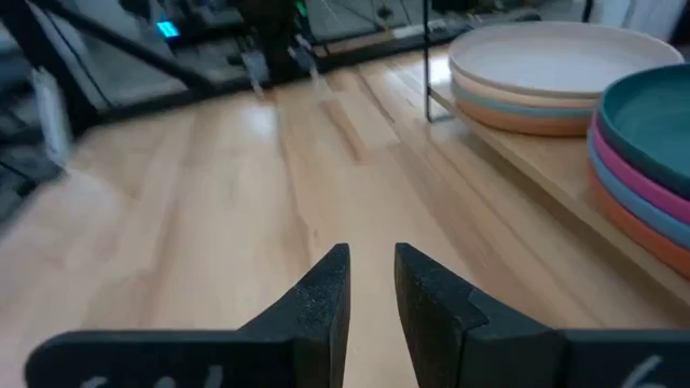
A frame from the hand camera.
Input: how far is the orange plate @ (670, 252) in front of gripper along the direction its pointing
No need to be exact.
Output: 46mm.
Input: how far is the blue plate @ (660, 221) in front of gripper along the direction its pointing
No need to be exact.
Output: 48mm.
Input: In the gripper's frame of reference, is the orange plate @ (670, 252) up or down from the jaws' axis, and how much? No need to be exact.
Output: Down by 26mm.
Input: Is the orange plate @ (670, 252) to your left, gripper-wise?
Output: No.
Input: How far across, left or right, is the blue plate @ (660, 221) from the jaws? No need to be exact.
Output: Right by 134mm.
